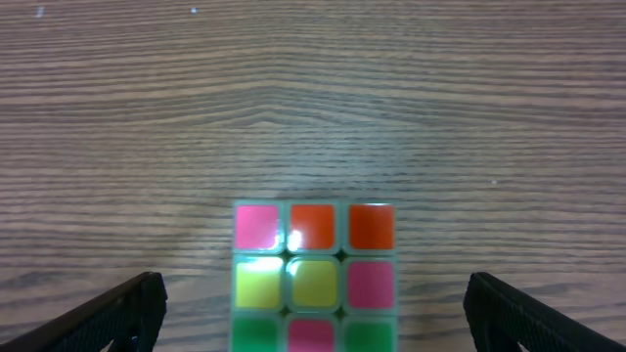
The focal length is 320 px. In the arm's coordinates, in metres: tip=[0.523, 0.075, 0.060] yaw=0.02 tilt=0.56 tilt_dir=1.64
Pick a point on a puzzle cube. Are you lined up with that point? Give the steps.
Puzzle cube: pixel (315, 274)
Going straight down, the gripper lands at: (310, 284)
Error right in the picture ~ 0.001 m
Error up in the picture ~ 0.003 m
Picture right, in the arm's axes = (cos(yaw), sin(yaw)) = (cos(0.02), sin(0.02)) = (1.000, 0.020)
Picture up, in the arm's axes = (-sin(yaw), cos(yaw)) = (-0.020, 1.000)
Move = error right * picture right + error up * picture up = 0.001 * (1.000, 0.020) + 0.003 * (-0.020, 1.000) = (0.001, 0.003) m
New position = tip + move = (0.523, 0.075) + (0.001, 0.003) = (0.524, 0.078) m
Length of the move = sqrt(0.001**2 + 0.003**2) = 0.003 m
Lined up (within 0.02 m)? 0.003 < 0.02, so yes
